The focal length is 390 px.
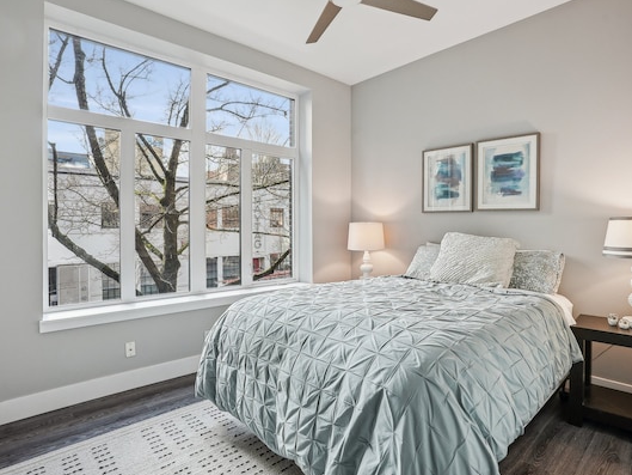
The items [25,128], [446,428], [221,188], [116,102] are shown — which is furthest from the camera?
[221,188]

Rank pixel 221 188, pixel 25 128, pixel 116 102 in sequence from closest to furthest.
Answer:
pixel 25 128, pixel 116 102, pixel 221 188

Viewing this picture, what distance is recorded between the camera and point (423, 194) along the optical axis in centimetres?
379

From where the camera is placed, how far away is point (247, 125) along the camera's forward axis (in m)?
3.93

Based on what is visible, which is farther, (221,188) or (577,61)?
(221,188)

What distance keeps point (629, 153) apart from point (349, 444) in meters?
2.63

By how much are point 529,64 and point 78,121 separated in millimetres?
3479

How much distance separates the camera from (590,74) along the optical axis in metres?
2.69

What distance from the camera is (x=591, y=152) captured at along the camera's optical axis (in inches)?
106

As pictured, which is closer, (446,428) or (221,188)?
(446,428)

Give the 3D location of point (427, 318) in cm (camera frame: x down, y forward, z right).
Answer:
(38, 181, 52)

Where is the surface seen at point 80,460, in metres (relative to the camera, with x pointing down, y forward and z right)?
(1.13, 2.07, -1.20)

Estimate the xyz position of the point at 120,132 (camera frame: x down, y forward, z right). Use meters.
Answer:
(-0.82, 3.10, -1.52)

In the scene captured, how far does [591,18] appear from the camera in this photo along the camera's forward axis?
267 centimetres

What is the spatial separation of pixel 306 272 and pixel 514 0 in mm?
3012

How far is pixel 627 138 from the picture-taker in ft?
8.30

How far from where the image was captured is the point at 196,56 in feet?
11.0

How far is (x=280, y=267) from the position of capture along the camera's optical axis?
13.7ft

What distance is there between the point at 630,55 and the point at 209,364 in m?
3.38

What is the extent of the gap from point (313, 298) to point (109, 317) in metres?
1.59

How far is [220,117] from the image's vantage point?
3.72m

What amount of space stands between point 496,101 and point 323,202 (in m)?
1.96

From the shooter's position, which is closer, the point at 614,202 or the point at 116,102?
the point at 614,202
